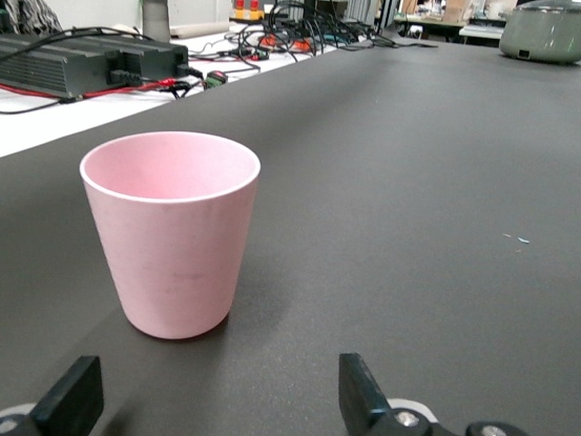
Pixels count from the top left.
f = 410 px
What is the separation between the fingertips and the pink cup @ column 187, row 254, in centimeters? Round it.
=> ~5 cm
